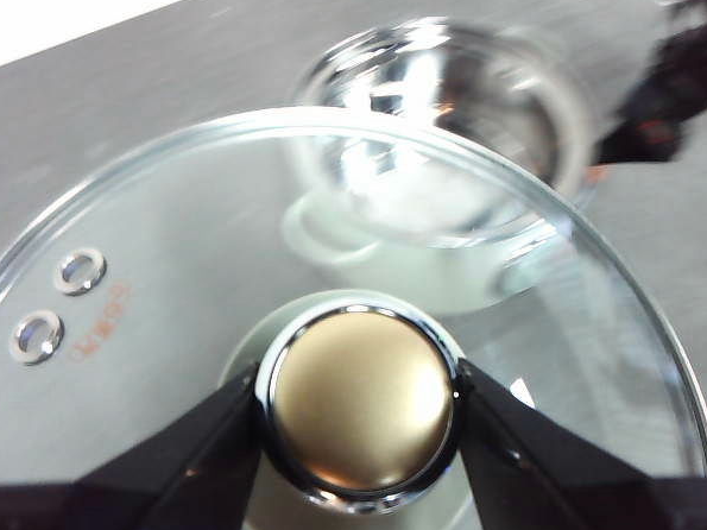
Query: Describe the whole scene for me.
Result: A round glass lid with a gold-topped knob fills much of the view, with dark gripper fingers on either side of the knob. Behind it, a blurry, shiny metal vessel sits on a grey surface. There is a bright white area in the top left corner.
Query: If I drew a straight line from the point at pixel x=493, y=96 to the knob at pixel x=360, y=399, how long would it be in cm?
Result: Close to 45.8 cm.
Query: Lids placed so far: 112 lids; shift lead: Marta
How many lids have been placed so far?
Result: 112 lids have been placed so far.
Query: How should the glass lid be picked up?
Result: Gently, by its knob.
Query: how far away is pixel x=509, y=380 from pixel x=566, y=467
(in cm)
Result: Roughly 38.7 cm.
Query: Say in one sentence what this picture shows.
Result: A gripper is at the gold-topped knob of a clear glass lid, with shiny metal cookware behind it on a grey surface.
Query: Pixel x=509, y=380 is it farther from camera than the knob at pixel x=360, y=399? (yes/no)
Result: yes
